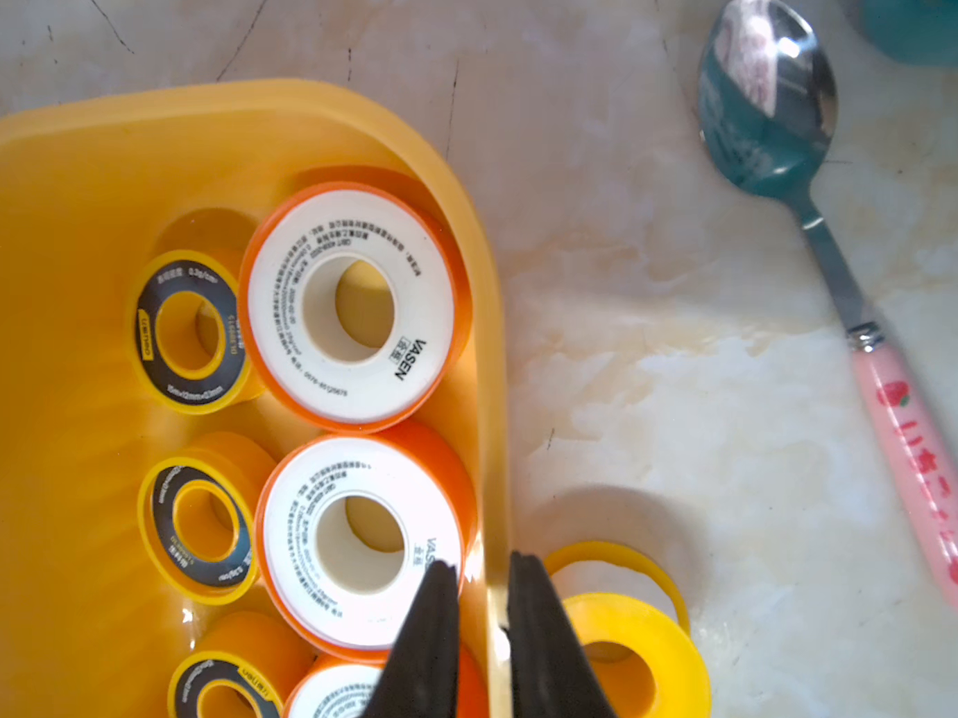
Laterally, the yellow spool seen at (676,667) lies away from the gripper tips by 56 mm to the right.
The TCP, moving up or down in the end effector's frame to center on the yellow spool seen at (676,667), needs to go 59 mm down.
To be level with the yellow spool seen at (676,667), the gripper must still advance 19 mm.
